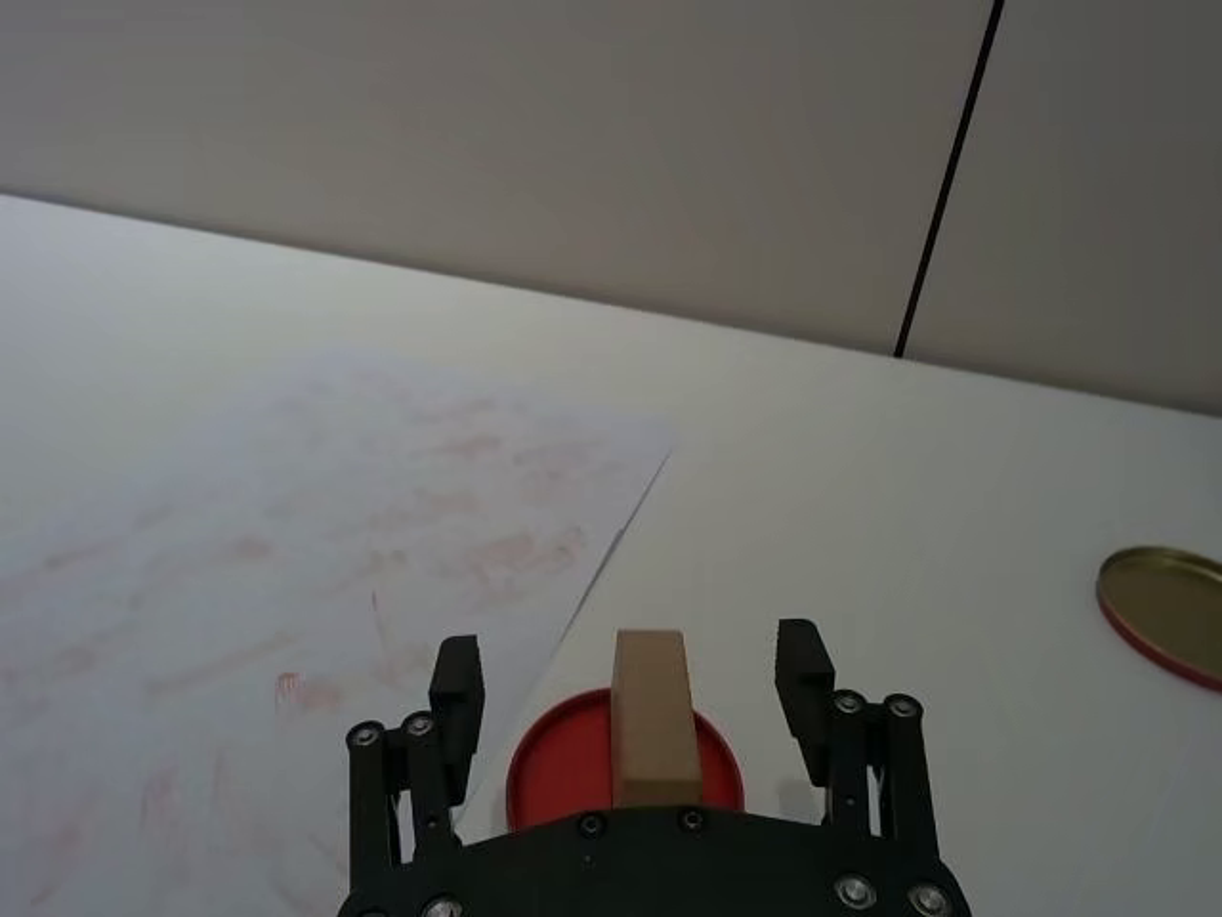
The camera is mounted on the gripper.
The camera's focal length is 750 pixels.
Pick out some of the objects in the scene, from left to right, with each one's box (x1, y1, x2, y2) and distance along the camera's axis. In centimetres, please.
white paper sheet: [0, 353, 668, 917]; 24.5 cm
red round lid: [506, 688, 743, 829]; 21.2 cm
gold metal lid: [1096, 546, 1222, 690]; 27.2 cm

